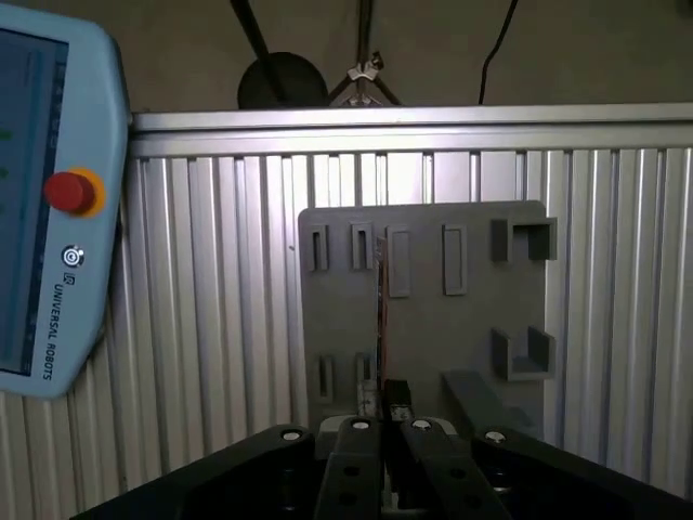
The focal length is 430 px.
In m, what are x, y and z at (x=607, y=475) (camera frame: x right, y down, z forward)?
(0.057, 0.046, 0.092)

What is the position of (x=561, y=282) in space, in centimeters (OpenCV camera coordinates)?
(18.7, 1.5, 37.1)

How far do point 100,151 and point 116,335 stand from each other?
157mm

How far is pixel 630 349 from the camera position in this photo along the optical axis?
1.226 feet

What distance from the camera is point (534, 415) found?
37.4 cm

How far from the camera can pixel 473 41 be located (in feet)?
3.819

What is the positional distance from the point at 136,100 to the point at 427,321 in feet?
3.890

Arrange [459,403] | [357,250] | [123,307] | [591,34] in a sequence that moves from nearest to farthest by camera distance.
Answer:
[459,403], [357,250], [123,307], [591,34]

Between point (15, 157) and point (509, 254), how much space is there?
38.0 cm

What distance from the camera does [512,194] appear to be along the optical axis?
0.360 m

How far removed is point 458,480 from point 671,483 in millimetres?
429

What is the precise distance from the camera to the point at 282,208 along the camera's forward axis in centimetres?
36.2

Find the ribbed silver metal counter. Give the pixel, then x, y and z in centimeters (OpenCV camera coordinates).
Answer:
(217, 358), at (-11.4, 8.1, 37.2)

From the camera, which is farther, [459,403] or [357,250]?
[357,250]

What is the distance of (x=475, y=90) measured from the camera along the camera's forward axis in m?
1.175

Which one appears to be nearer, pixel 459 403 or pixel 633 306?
pixel 459 403

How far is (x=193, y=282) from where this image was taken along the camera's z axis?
0.366m

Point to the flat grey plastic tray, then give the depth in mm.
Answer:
(476,314), 364 mm

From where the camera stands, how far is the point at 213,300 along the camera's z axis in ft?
1.207
